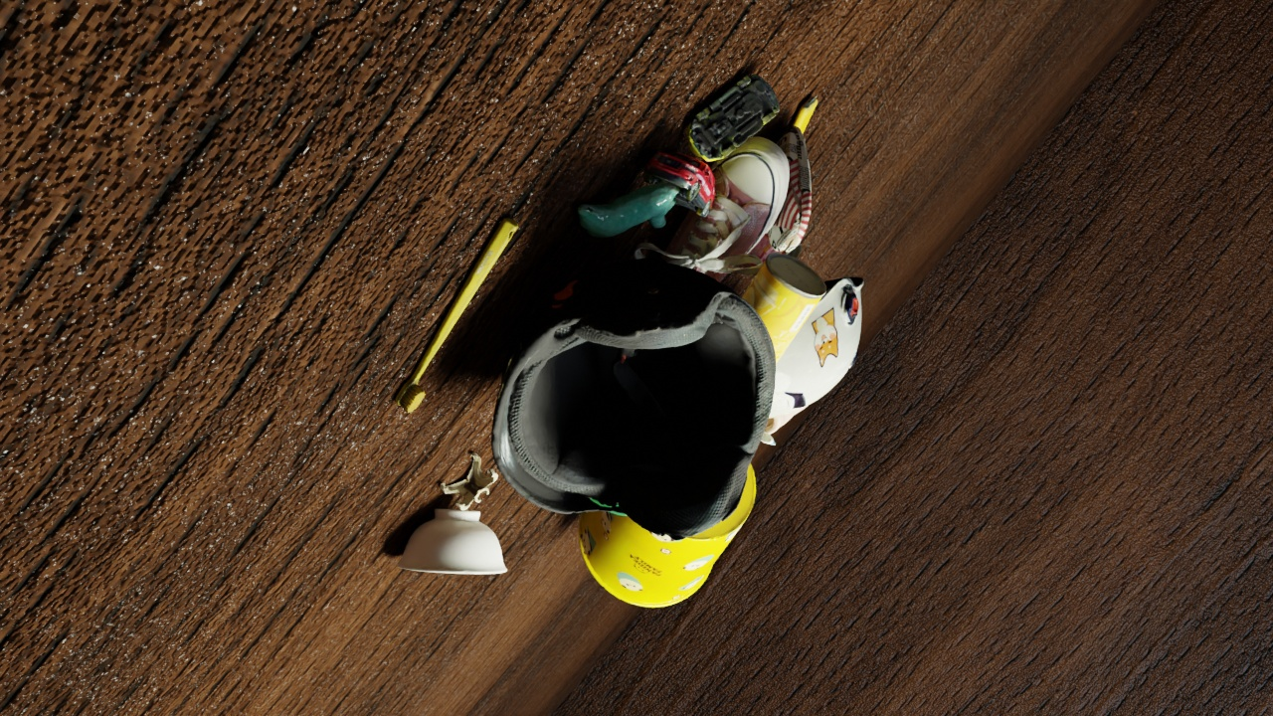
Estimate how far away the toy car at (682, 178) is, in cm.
85.6
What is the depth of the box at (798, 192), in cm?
99.9
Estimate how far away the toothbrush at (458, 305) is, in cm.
73.8
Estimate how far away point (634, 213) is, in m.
0.799
